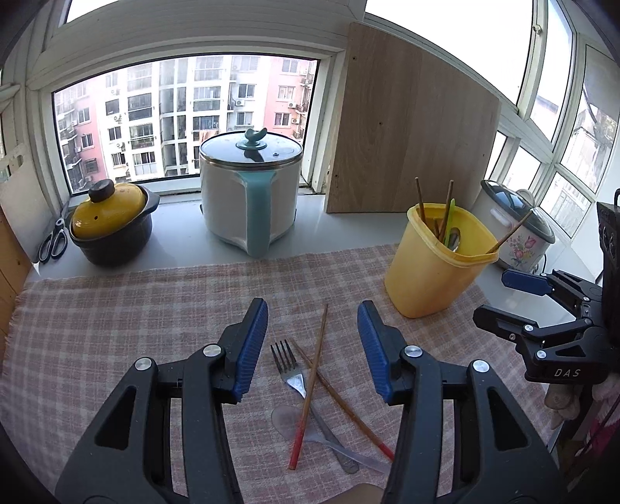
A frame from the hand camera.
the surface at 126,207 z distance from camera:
28.0 centimeters
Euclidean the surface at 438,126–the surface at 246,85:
44.5 centimeters
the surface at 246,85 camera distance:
40.2 centimeters
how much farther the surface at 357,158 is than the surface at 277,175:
14.3 centimeters
